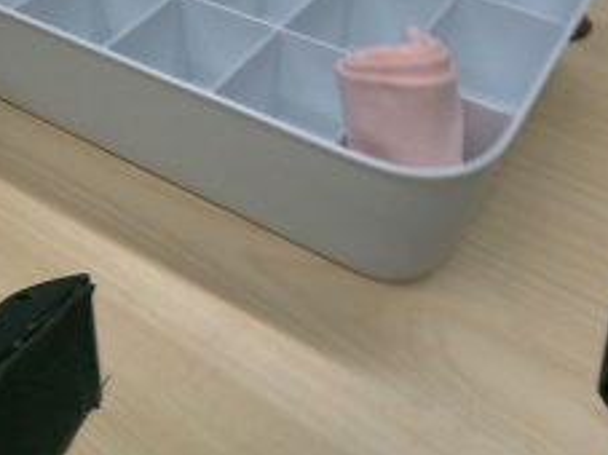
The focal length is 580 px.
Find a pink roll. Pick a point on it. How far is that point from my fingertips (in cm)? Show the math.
Where the fingertips would meet: at (345, 298), depth ≈ 11.2 cm
Pink roll: at (403, 105), depth ≈ 22.8 cm
Ahead = object depth − fingertip depth = 22.8 − 11.2 = 11.6 cm
Right of the fingertips ≈ 3.2 cm
Down from the fingertips ≈ -6.9 cm
Distance = √(ahead² + right² + down²) = √(11.6² + 3.2² + (-6.9)²) = 13.9 cm
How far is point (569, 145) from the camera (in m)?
0.319
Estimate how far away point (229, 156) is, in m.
0.243
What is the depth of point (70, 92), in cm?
27.8
